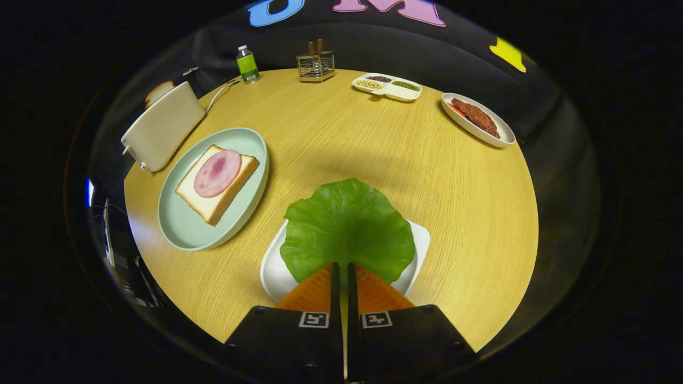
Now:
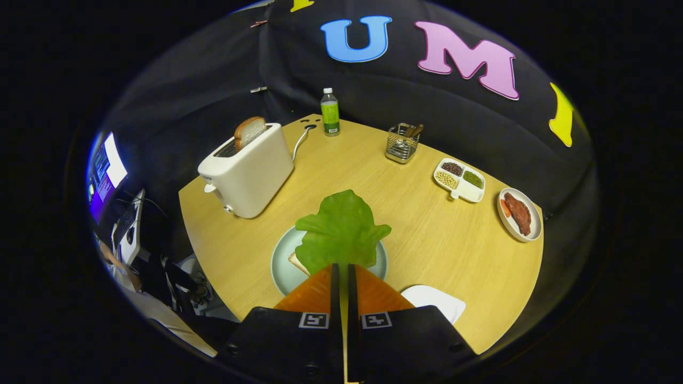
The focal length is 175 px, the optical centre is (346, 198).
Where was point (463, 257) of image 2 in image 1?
[403, 157]
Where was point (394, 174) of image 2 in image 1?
[306, 93]
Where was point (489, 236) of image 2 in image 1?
[440, 135]
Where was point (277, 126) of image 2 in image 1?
[185, 83]
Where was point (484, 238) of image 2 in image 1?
[434, 137]
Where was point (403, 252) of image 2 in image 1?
[306, 158]
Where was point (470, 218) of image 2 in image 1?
[406, 117]
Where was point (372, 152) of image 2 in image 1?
[287, 84]
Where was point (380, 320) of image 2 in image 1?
on the gripper
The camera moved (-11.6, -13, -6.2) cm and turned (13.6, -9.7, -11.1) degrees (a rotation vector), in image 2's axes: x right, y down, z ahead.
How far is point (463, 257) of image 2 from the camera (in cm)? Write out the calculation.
Same point in image 1: (403, 157)
Lens distortion: too large to triangulate
Estimated depth ≈ 28.2 cm
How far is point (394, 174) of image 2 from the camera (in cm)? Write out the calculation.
Same point in image 1: (306, 93)
Lens distortion: too large to triangulate
Estimated depth ≈ 46.8 cm
